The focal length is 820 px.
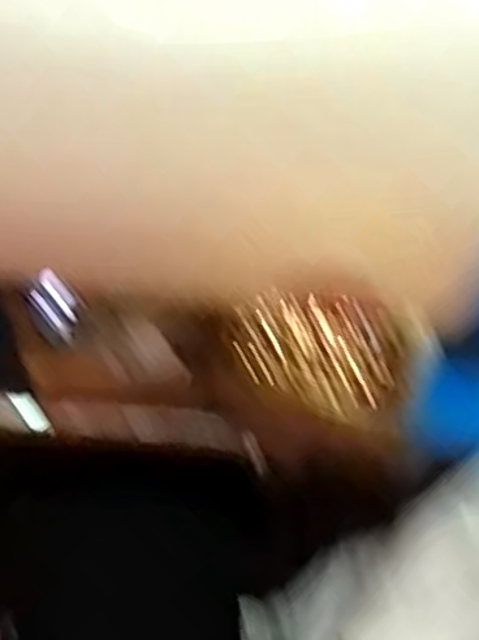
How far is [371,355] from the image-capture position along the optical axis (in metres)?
0.443

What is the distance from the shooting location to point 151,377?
43.3 cm

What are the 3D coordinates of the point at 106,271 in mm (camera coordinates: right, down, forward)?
(-56, -20, 335)

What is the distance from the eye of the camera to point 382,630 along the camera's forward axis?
452 mm

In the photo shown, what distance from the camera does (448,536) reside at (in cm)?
44.5

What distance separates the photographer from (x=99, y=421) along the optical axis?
46.7cm

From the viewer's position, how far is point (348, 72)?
0.303 meters

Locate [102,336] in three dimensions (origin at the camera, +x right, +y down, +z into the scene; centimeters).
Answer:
(-7.2, 0.9, 42.1)

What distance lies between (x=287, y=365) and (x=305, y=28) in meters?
0.181

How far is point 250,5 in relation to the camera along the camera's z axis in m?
0.304

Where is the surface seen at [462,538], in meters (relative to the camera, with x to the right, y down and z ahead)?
(0.117, 0.115, 0.443)

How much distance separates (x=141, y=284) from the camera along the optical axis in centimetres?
33.8

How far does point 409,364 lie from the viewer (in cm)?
43.1
